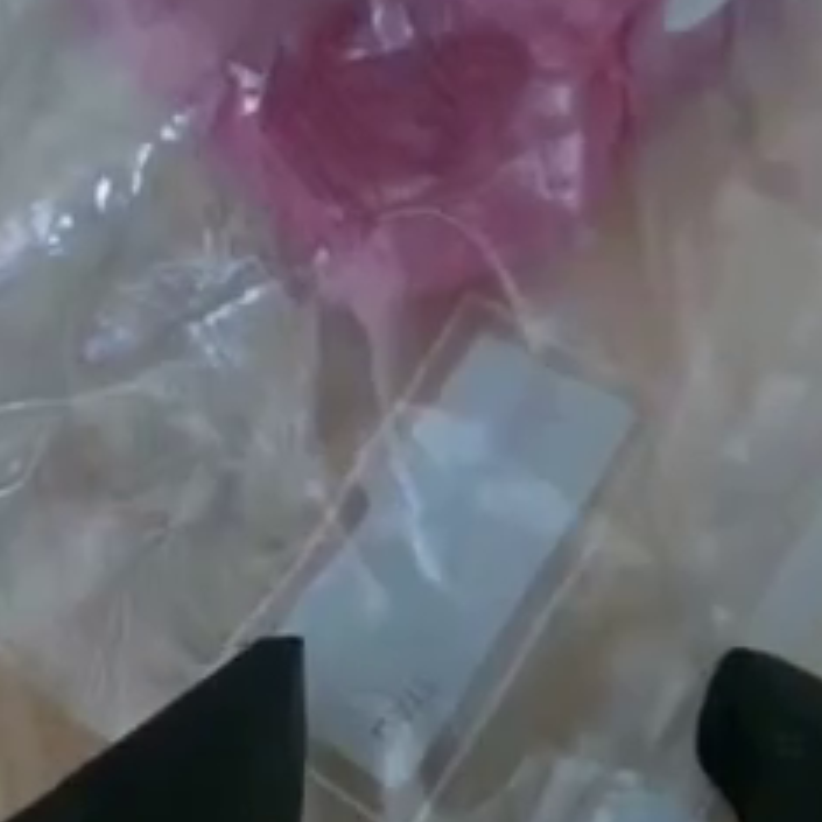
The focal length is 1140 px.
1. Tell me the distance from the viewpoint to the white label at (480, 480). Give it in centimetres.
11.5 centimeters
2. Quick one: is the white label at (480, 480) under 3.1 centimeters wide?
yes
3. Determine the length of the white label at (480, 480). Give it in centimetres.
4.4 centimeters
